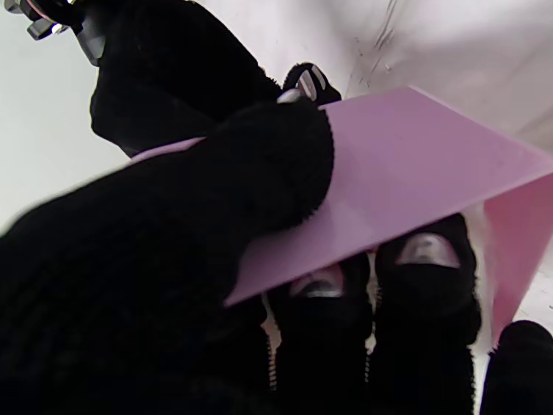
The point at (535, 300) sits 30.1 centimeters from the camera.
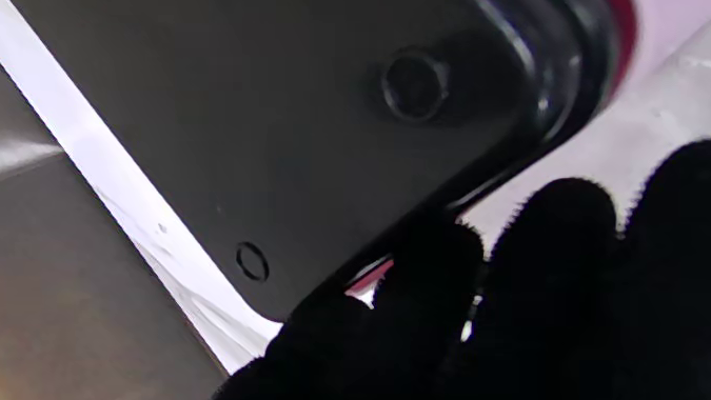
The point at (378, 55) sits 11.5 centimeters from the camera.
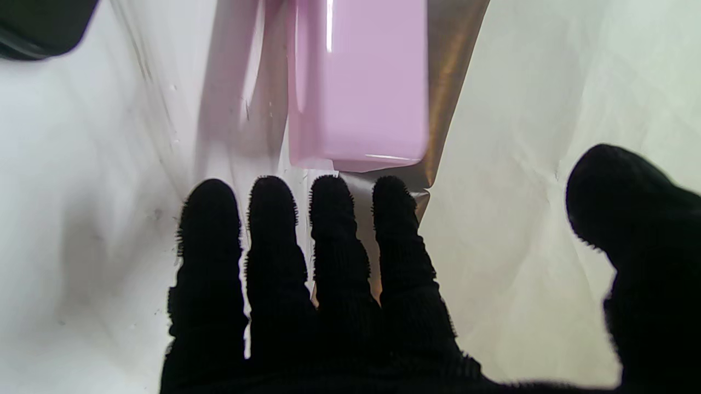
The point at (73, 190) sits 12.7 centimeters from the camera.
